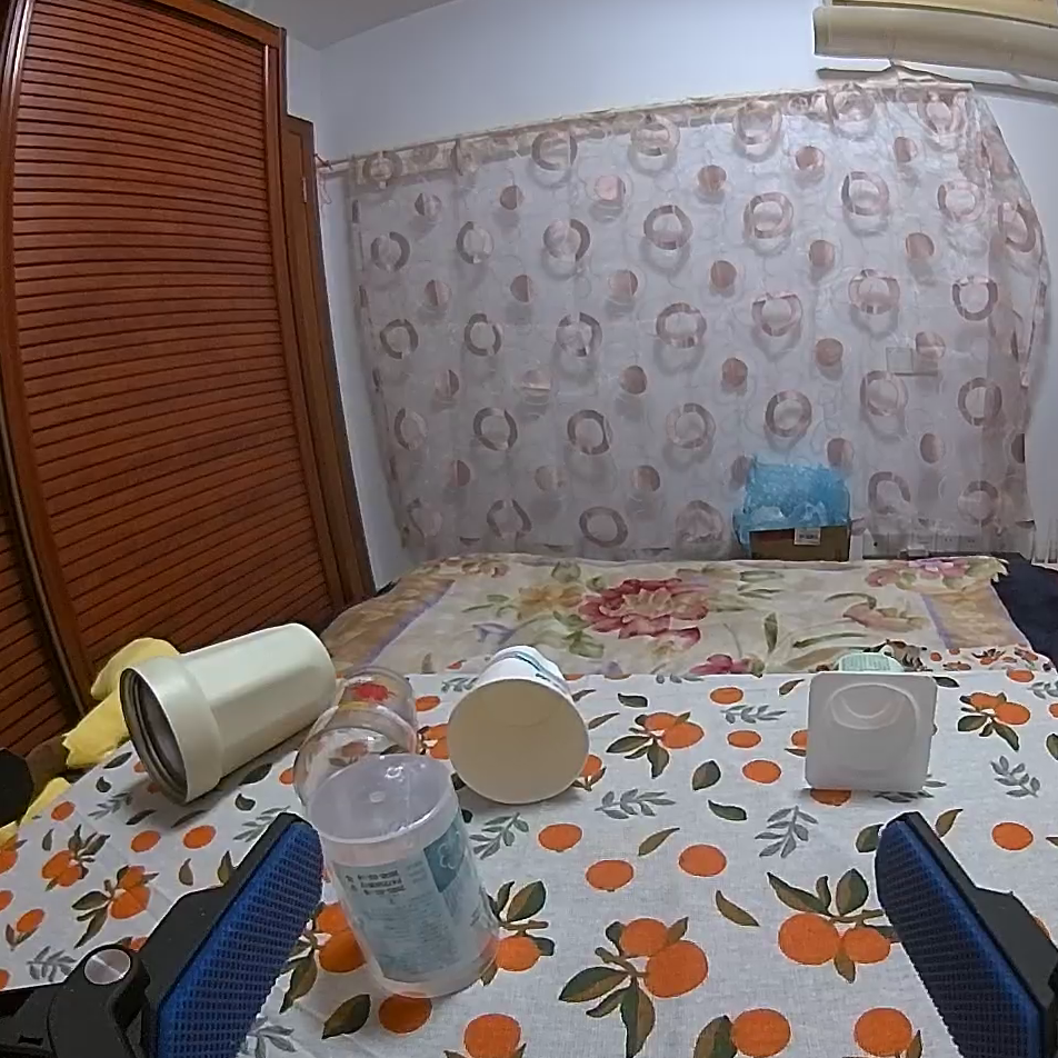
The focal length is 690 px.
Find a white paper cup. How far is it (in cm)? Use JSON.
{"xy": [519, 742], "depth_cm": 33.7}
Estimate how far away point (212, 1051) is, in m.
0.07
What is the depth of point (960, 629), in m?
1.09
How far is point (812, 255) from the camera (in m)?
1.80
